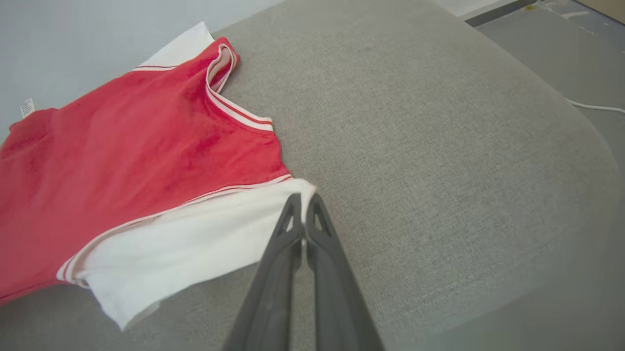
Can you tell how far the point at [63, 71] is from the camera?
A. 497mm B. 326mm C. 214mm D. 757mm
A
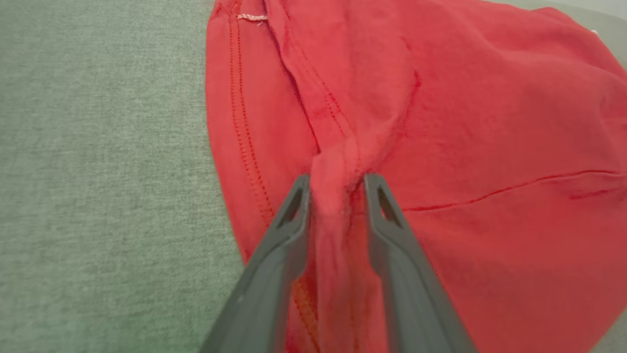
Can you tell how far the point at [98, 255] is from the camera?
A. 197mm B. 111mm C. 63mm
B
